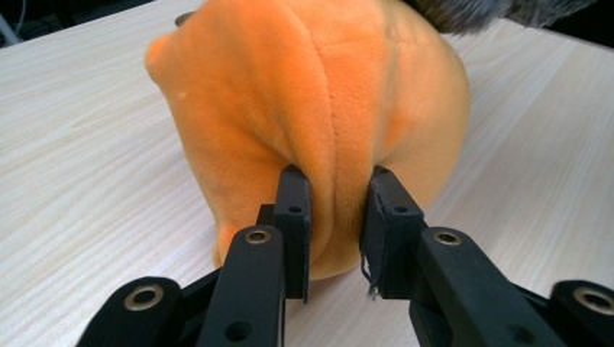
Identify the one closer to the camera: pixel 104,55 or pixel 23,208.
pixel 23,208
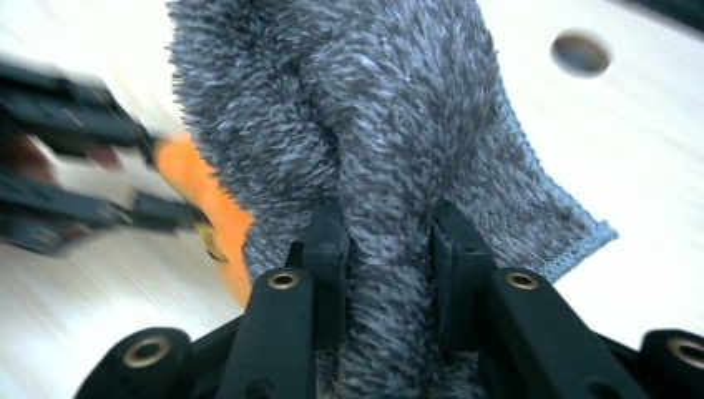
Identify the one closer to the camera: pixel 645,152 or pixel 141,326.
pixel 141,326
